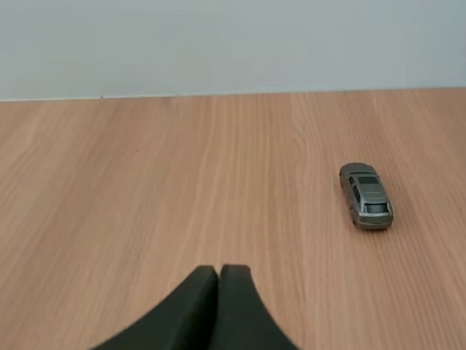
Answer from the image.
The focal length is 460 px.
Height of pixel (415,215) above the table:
0 millimetres.
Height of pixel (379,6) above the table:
87 millimetres.
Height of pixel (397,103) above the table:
0 millimetres.
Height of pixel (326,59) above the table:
34 millimetres.
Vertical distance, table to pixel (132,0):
101 millimetres.
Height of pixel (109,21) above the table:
81 millimetres.
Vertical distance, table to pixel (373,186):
21 millimetres.
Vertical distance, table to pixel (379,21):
72 millimetres.
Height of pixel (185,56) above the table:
41 millimetres.
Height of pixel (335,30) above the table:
65 millimetres.
